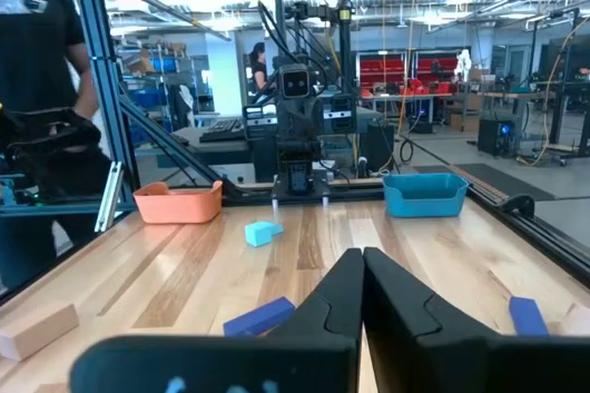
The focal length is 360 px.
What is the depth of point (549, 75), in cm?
375.2
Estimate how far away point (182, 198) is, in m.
0.669
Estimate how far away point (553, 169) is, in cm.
367.1
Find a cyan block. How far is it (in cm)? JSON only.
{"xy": [261, 229], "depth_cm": 59.2}
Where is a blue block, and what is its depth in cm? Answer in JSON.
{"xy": [528, 321], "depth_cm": 36.7}
